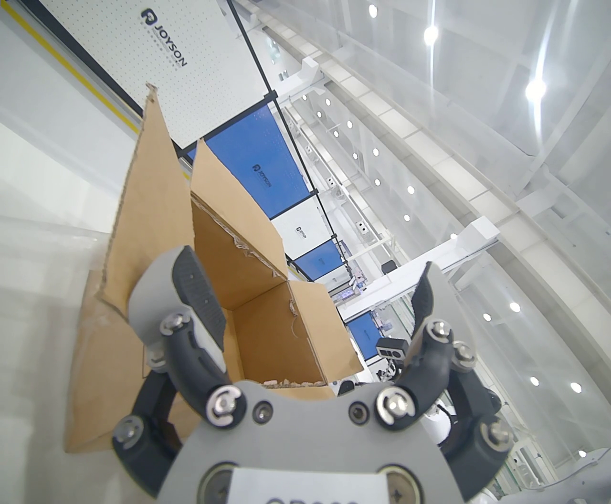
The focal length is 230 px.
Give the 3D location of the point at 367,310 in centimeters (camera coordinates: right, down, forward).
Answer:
(158.7, 165.2, 641.1)

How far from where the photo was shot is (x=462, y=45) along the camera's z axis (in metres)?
4.37

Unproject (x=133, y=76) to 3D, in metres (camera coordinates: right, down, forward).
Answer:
(-1.339, -1.328, 1.597)

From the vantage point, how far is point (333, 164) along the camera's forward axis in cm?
896.1

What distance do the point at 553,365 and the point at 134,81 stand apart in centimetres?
941.6

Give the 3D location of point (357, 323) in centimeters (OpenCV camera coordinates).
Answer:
(132.8, 205.1, 651.8)

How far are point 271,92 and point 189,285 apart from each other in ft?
8.14

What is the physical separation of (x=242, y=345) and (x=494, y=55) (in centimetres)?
643.9

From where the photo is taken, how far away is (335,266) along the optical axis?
5142 mm

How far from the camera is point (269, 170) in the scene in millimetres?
2712

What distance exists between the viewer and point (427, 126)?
6.49 metres

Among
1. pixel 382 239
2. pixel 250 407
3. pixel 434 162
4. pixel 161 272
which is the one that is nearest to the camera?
pixel 250 407

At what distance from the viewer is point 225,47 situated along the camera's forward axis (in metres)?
1.67

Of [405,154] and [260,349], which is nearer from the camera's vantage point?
[260,349]

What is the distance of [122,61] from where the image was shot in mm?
1504

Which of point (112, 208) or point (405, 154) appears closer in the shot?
point (112, 208)

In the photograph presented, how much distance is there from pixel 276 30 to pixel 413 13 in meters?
6.39

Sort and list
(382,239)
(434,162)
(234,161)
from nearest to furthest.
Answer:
(234,161), (434,162), (382,239)

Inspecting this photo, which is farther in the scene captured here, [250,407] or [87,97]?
[87,97]

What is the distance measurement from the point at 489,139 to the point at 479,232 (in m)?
2.20

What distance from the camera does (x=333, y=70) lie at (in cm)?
808.5

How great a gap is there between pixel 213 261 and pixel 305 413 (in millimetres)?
374

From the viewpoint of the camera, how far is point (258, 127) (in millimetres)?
2263
